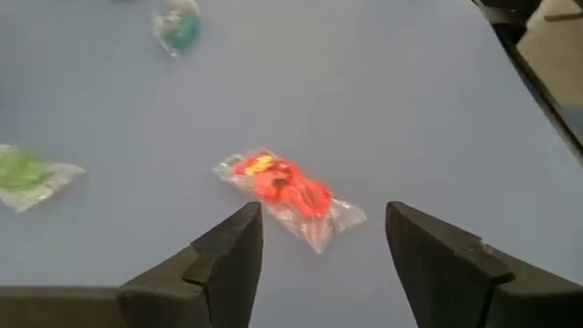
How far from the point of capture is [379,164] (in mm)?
200

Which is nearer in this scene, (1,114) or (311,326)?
(311,326)

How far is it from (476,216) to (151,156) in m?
0.191

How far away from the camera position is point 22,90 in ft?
0.736

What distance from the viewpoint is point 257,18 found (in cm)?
28.2

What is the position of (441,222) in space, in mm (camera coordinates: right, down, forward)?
(40, 16, 87)

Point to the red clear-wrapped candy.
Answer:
(286, 186)

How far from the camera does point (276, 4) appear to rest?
29.6 cm

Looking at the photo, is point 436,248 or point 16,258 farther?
point 16,258

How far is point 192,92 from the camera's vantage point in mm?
229

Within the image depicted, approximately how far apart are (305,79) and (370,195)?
10.1 centimetres

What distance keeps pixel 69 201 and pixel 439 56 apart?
0.902ft

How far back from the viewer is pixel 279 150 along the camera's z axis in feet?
0.666

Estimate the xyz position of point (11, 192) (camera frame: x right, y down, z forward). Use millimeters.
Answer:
(-151, 15, 177)

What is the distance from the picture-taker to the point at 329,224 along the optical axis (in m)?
0.174

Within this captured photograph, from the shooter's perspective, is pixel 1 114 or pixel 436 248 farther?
pixel 1 114

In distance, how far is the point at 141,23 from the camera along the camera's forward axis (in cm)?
27.2

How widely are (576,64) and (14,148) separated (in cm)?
221.8
